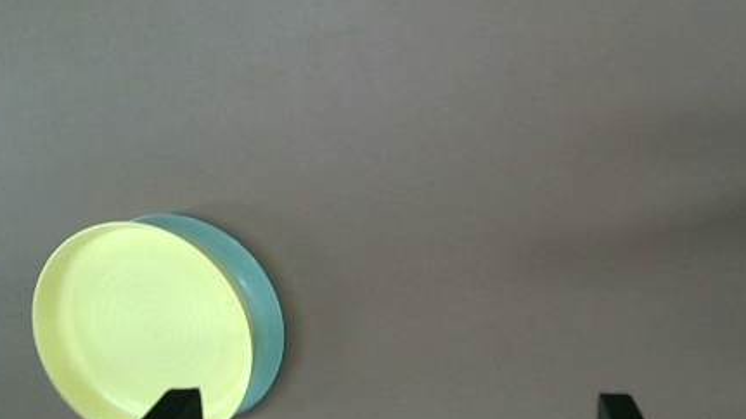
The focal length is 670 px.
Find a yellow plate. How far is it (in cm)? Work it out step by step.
Pixel: (137, 328)
Endpoints: (33, 329), (250, 329)
Apparent size = 250 - 33 = 217 px
True size ~ 17.9 cm
Depth = focal length * true size / apparent size = 670 * 17.9 / 217 = 55.3 cm
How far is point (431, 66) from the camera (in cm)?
47.9
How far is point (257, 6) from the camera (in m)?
0.49
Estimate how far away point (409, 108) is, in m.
0.49
